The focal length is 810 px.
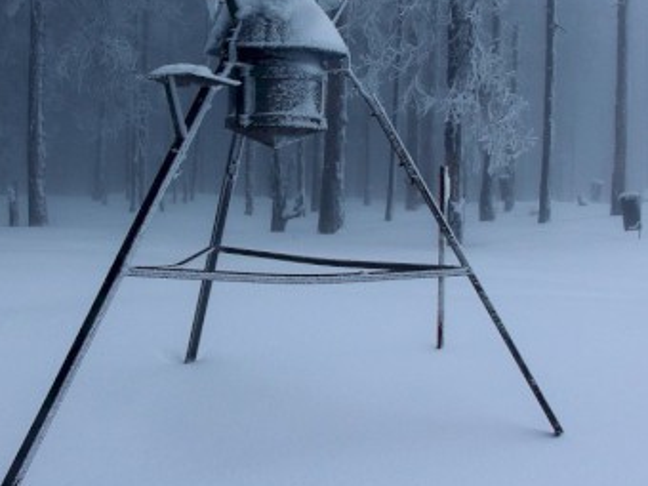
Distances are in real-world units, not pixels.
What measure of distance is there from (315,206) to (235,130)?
25711mm

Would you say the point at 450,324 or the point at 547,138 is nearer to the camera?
the point at 450,324

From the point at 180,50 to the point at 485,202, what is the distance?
16387mm

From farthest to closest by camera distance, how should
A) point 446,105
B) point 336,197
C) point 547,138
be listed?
point 547,138 → point 336,197 → point 446,105

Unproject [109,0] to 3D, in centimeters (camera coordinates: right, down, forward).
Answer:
(-553, -625, 2006)

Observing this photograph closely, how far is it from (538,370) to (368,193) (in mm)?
27038

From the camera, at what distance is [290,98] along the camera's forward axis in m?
4.22

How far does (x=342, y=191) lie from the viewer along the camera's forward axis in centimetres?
1747

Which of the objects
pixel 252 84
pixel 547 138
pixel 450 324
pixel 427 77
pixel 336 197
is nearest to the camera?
pixel 252 84

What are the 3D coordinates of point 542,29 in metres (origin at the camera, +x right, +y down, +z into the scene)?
(10.52, -10.37, 39.47)

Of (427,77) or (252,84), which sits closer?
(252,84)

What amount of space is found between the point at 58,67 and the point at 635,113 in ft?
153

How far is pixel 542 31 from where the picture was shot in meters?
39.5

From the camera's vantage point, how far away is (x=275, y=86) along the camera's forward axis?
4.19m

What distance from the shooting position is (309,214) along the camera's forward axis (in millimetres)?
27213

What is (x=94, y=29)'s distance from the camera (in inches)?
779

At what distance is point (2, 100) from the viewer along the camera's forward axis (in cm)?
2692

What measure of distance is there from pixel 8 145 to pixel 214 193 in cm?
1763

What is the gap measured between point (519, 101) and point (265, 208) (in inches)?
652

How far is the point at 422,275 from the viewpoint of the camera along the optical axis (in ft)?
13.7

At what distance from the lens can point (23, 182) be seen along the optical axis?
44.2 meters

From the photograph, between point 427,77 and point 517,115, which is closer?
point 517,115

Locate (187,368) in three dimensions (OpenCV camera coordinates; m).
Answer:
(-0.91, 0.84, 5.38)
